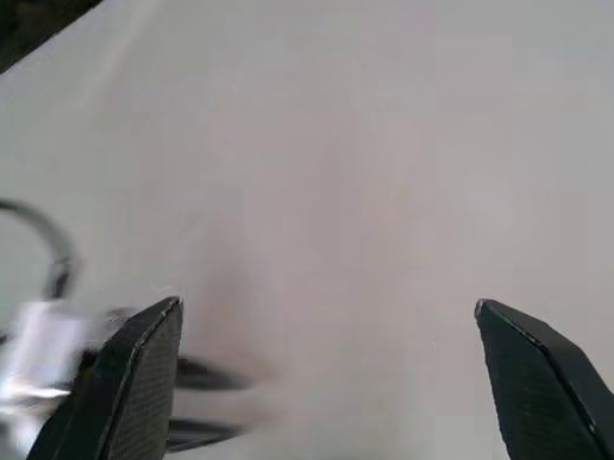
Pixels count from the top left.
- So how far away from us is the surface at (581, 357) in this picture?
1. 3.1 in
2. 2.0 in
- 1
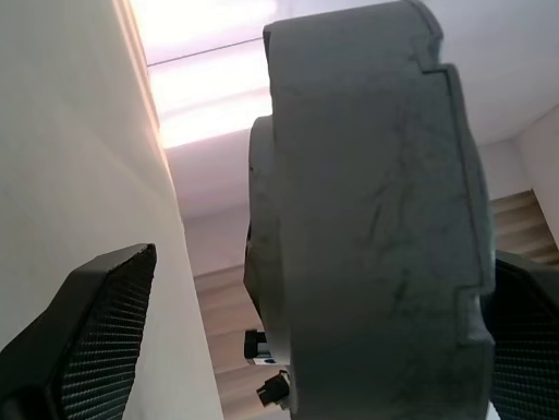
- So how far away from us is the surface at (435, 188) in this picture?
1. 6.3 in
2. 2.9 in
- 2
